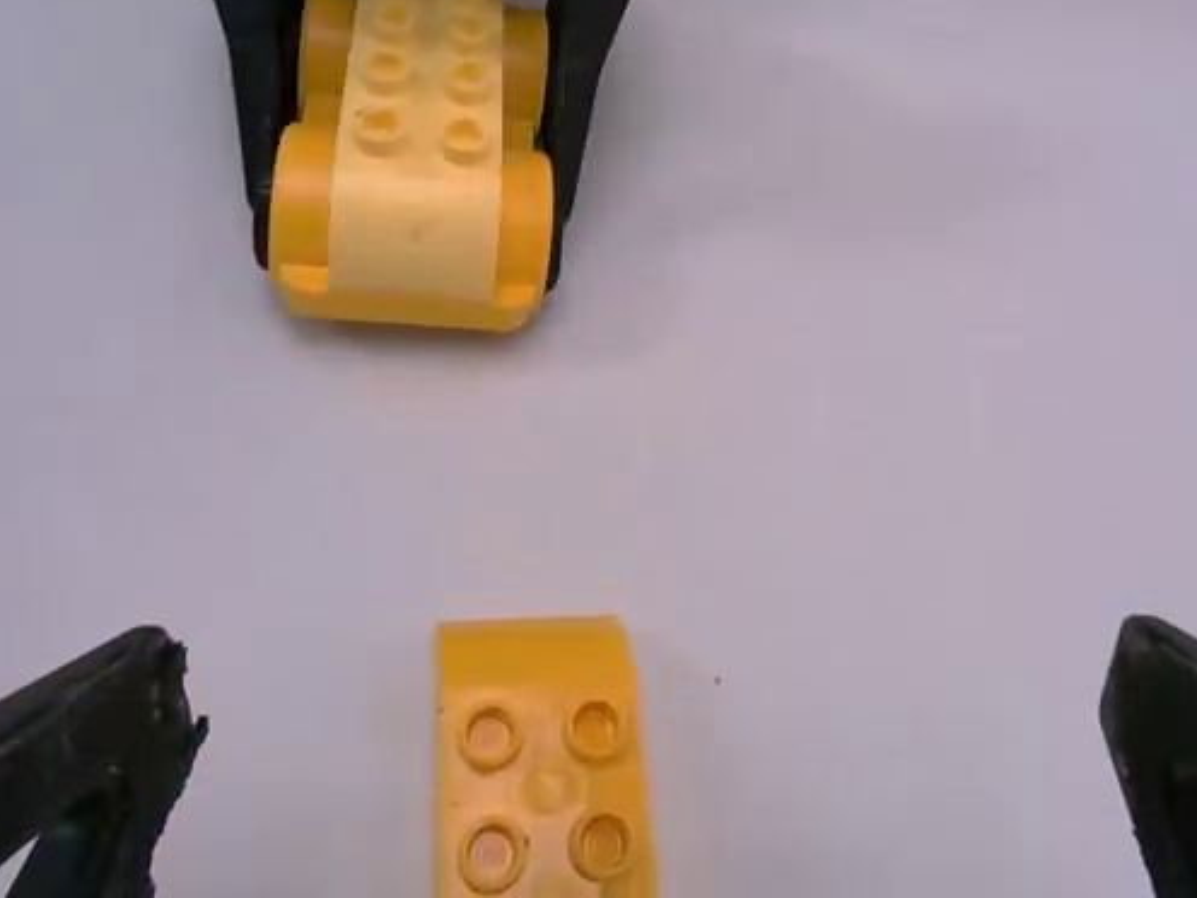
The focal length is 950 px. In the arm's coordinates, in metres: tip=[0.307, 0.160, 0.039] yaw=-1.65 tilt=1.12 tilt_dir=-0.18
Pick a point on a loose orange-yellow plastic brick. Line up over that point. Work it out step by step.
Loose orange-yellow plastic brick: at (544, 754)
Going straight down, the gripper lands at: (569, 799)
Offset right in the picture ≈ -0.004 m
Offset up in the picture ≈ 0.006 m
Picture right, in the arm's axes = (cos(yaw), sin(yaw)) = (cos(-1.65), sin(-1.65)) = (-0.079, -0.997)
Picture up, in the arm's axes = (-sin(yaw), cos(yaw)) = (0.997, -0.079)
Move = offset right * picture right + offset up * picture up = -0.004 * (-0.079, -0.997) + 0.006 * (0.997, -0.079) = (0.006, 0.004) m
Target = tip + move = (0.307, 0.160) + (0.006, 0.004) = (0.313, 0.164) m
Length of the move = sqrt(0.006^2 + 0.004^2) = 0.007 m
Lined up before the move (within 0.02 m)? 0.007 < 0.02, so yes
